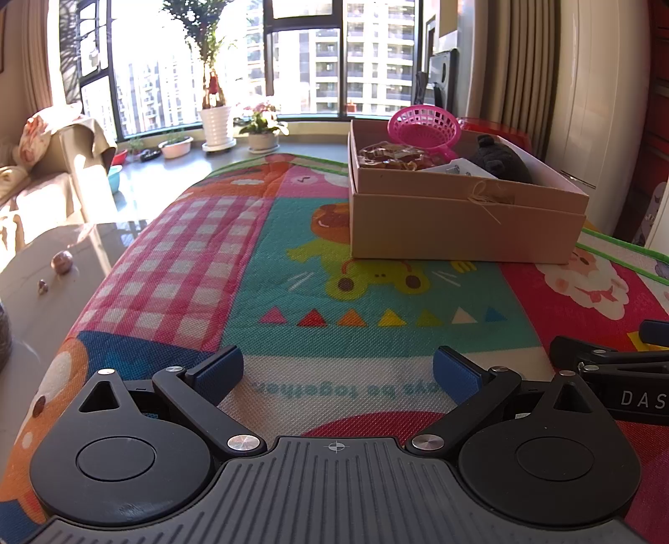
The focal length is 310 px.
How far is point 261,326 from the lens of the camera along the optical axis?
0.18 metres

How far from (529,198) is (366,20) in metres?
2.89

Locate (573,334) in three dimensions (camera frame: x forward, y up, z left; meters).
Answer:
(0.171, -0.041, -0.162)

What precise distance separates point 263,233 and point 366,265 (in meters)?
0.09

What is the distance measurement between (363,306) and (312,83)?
115.17 inches

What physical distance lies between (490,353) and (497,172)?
175 mm

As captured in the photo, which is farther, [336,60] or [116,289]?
[336,60]

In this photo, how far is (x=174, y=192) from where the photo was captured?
6.118ft

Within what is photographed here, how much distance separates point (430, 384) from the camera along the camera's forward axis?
0.15 metres

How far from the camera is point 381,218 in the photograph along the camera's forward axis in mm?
212

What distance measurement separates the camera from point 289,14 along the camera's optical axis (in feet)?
6.78

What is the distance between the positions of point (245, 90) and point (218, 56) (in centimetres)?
46.0

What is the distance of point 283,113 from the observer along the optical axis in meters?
2.69

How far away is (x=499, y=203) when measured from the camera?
0.20 m

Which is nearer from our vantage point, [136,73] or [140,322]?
[140,322]

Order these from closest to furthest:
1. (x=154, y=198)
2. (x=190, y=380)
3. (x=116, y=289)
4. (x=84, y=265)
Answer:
(x=190, y=380)
(x=116, y=289)
(x=84, y=265)
(x=154, y=198)

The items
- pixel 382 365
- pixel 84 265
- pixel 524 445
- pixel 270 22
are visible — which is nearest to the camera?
pixel 524 445

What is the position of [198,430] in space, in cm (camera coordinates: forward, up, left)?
(6.4, -3.7, 3.3)

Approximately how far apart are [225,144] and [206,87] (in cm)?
57.3

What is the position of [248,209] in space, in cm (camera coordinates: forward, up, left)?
(29.6, 6.4, 8.8)

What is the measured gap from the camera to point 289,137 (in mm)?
2662

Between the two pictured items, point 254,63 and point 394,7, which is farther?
point 254,63

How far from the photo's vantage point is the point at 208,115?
2290 mm
